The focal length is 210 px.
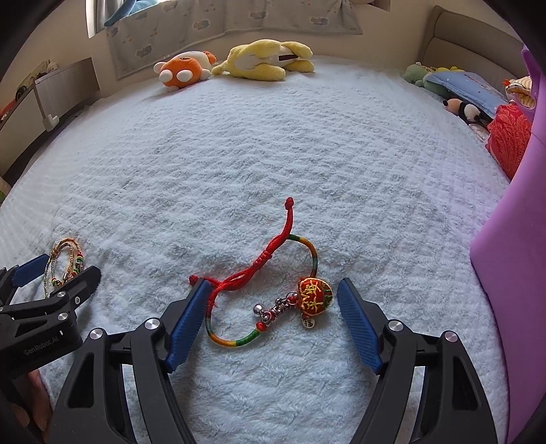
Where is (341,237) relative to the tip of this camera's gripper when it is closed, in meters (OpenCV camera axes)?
(0.042, -0.034, 0.002)

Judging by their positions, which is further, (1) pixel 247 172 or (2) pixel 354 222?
(1) pixel 247 172

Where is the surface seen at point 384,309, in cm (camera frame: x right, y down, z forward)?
(6.3, 4.4, 10.2)

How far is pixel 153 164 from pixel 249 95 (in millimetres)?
218

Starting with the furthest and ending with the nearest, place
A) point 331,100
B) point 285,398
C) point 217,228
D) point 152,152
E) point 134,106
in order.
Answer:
1. point 134,106
2. point 331,100
3. point 152,152
4. point 217,228
5. point 285,398

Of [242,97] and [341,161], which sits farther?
[242,97]

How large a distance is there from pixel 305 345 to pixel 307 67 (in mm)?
621

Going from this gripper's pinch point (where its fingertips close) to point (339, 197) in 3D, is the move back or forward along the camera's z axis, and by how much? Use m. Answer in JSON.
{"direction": "forward", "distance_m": 0.025}

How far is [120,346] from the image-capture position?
0.06 meters

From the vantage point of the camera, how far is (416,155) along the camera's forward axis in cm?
20.3

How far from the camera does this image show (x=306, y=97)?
29.2 cm

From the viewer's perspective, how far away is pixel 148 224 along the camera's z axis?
0.14m

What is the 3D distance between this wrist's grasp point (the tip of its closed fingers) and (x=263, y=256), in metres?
0.03

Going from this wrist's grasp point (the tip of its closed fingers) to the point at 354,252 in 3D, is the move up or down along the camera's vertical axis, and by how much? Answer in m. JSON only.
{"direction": "up", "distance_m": 0.024}

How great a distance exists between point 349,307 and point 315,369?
0.116 ft

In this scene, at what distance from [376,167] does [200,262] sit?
176 millimetres

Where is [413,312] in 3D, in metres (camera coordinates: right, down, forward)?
(0.083, 0.048, 0.099)

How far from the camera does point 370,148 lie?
0.20 meters

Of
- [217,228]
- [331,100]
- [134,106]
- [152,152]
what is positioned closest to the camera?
[217,228]

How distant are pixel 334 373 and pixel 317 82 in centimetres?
50.5

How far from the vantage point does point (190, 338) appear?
0.256 feet

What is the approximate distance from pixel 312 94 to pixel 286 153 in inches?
8.49

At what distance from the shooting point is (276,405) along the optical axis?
74mm

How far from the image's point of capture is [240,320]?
0.329 ft

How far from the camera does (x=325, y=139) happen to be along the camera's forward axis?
0.677ft

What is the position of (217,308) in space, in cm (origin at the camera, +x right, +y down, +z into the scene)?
(-3.0, 4.0, 10.4)

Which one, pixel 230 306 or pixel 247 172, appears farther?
pixel 247 172
